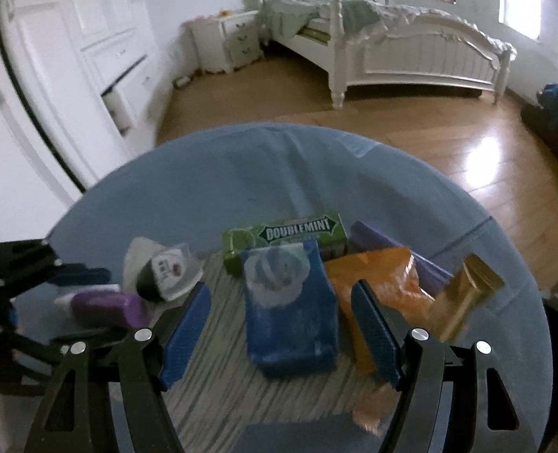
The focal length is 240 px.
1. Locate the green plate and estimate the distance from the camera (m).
I can't find the green plate in this picture.
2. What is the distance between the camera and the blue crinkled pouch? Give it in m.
0.116 meters from the camera.
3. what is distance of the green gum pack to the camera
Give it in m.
About 0.154 meters from the camera.
